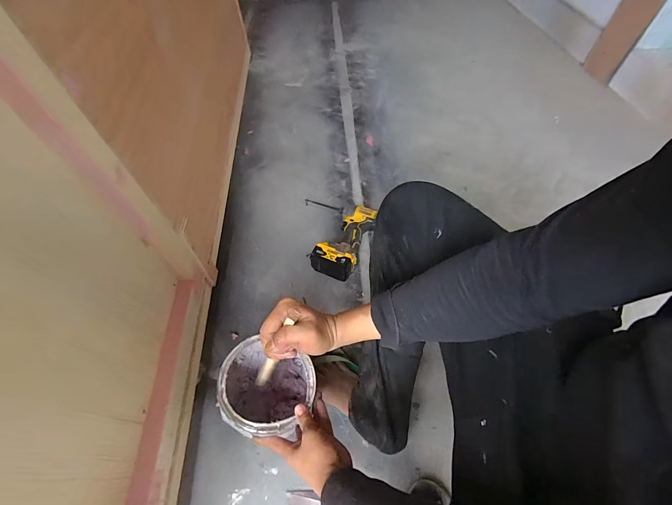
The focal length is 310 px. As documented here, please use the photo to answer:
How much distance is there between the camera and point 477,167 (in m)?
1.067

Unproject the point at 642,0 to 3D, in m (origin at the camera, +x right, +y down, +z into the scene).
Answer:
(1.011, -0.832, 1.019)

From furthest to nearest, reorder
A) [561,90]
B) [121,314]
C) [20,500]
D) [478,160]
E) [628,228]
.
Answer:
[561,90], [478,160], [121,314], [20,500], [628,228]

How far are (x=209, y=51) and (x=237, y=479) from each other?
121.7 cm

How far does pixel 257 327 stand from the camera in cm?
79.0

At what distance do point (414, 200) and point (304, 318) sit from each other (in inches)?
10.40

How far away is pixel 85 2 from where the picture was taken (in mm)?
526

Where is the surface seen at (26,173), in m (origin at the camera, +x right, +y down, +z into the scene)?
(-0.378, -0.096, 0.377)

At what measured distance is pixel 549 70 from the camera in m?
1.260

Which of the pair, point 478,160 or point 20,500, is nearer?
point 20,500

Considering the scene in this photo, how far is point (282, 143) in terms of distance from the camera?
1.248 metres

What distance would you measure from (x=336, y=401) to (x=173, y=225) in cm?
49.5

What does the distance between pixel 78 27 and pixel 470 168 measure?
1.062 m

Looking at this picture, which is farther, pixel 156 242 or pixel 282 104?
pixel 282 104

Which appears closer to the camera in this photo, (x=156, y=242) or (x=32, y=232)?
(x=32, y=232)

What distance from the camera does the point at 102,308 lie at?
0.480 m

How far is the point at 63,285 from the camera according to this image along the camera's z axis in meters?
0.421

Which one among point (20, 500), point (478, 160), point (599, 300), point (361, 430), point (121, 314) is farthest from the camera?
point (478, 160)

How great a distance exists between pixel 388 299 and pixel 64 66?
27.68 inches

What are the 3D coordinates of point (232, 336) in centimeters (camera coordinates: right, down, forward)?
(-26.0, 21.1, 77.4)

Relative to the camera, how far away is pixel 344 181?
105.0 centimetres

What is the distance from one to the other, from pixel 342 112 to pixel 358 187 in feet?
1.396

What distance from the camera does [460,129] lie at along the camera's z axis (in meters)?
1.165
